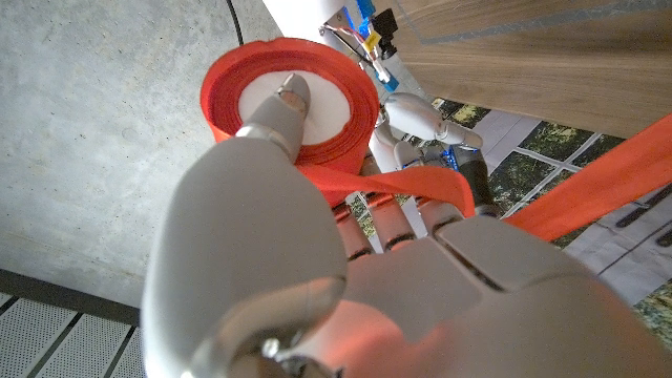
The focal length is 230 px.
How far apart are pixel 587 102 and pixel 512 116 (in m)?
0.210

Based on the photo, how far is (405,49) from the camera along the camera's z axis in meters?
0.801

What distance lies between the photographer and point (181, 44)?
740 mm

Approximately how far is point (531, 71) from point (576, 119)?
0.435 feet

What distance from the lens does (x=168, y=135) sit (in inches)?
33.08

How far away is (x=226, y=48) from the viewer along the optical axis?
2.533ft

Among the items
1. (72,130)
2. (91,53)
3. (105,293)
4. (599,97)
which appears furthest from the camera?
(105,293)

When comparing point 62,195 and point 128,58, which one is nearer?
point 128,58

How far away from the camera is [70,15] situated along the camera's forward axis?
0.658 meters

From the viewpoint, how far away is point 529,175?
0.528 metres

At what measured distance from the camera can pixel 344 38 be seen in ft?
0.748

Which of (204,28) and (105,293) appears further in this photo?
(105,293)

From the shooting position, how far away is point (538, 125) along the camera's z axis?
575mm

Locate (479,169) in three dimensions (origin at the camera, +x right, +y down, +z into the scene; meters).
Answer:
(0.173, -0.027, 0.272)

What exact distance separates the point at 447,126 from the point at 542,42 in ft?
1.103

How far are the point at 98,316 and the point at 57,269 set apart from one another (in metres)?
0.240

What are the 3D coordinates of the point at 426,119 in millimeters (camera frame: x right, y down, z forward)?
(100, -73, 243)
